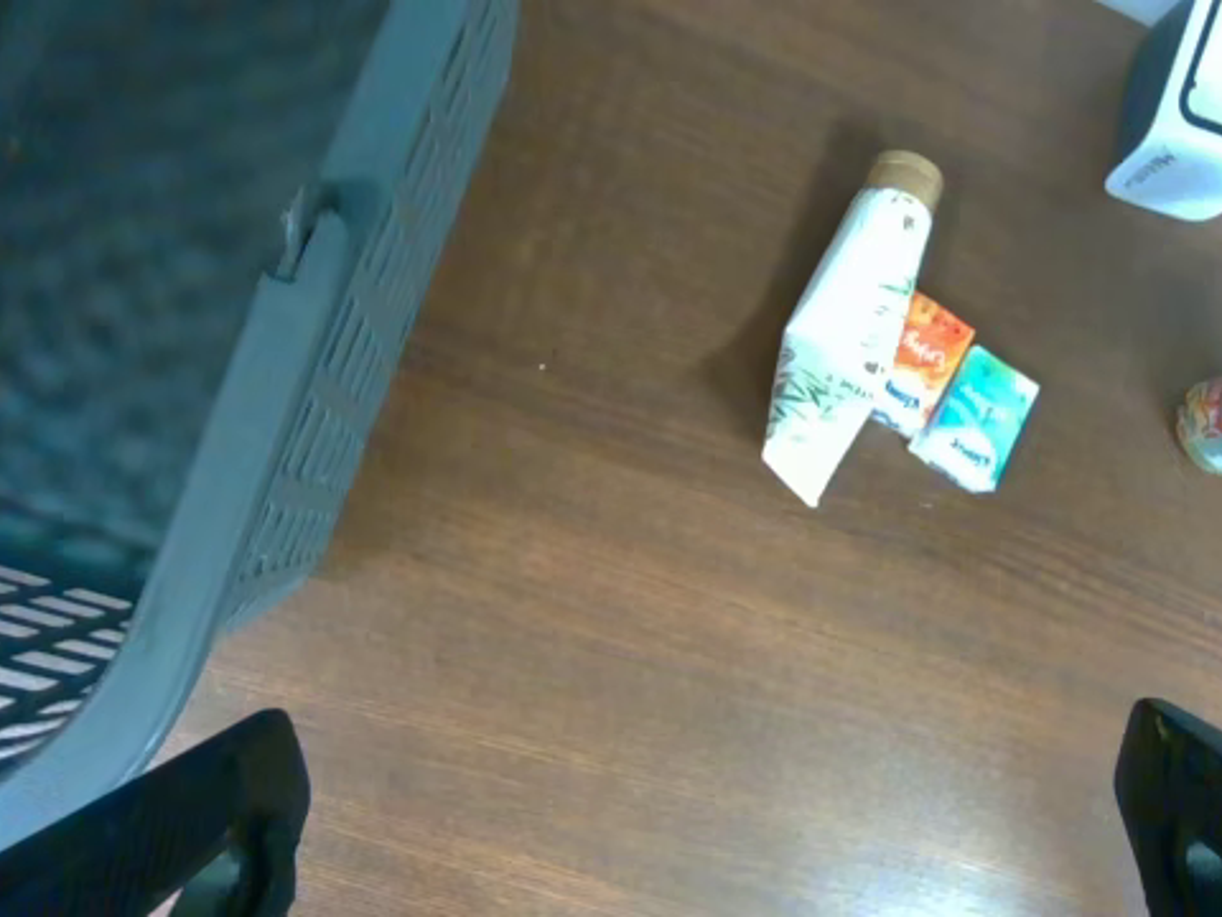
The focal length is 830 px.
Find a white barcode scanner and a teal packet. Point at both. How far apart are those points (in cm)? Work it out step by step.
White barcode scanner: pixel (1210, 100), depth ≈ 51.2 cm
Teal packet: pixel (966, 441), depth ≈ 48.8 cm
Offset in the image plane ≈ 26.8 cm
Depth offset = 51.2 - 48.8 = 2.4 cm
Total distance = √(offset in the image plane² + depth offset²) = √(26.8² + 2.4²) = 26.9 cm
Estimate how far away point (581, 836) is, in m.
0.442
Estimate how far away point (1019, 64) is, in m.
0.568
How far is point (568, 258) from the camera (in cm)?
48.3
